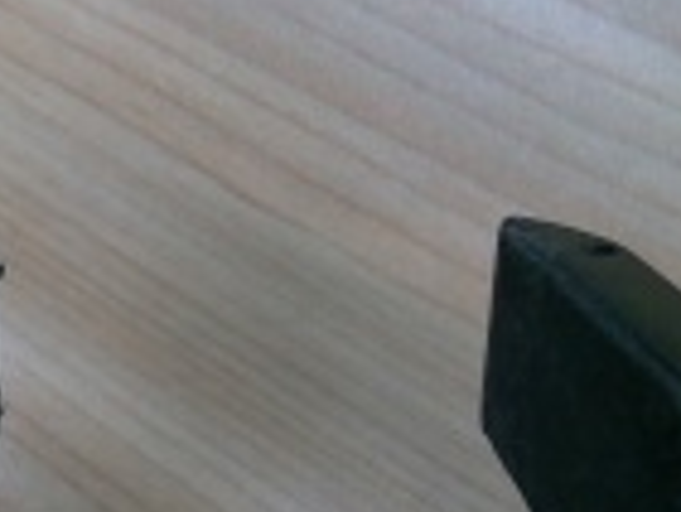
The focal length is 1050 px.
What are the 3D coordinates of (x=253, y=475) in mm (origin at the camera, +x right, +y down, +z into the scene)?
(-13, 31, 148)

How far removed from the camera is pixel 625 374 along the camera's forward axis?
81 millimetres

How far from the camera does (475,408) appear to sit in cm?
15.5

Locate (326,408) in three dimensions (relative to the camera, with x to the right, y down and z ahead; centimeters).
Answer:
(-0.3, 2.1, 15.0)

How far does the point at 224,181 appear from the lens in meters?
0.14

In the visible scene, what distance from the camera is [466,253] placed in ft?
0.50

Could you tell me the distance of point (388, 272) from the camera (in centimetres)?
15.1

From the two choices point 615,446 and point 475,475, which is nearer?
point 615,446

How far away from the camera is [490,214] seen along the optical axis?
6.05 inches

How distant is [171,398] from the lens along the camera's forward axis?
14.5 cm

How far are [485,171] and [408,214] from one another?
0.041 ft

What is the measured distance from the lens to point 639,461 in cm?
8.0

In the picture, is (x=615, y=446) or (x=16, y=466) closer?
(x=615, y=446)

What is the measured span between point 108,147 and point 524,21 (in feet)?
0.20

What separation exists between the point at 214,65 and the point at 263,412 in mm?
49

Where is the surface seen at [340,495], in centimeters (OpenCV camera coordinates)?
(-0.1, 3.4, 15.2)

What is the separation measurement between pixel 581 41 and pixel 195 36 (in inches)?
2.16

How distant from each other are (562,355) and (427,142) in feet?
0.22

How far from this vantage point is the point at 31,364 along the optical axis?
14.0cm

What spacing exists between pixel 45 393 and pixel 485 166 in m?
0.07
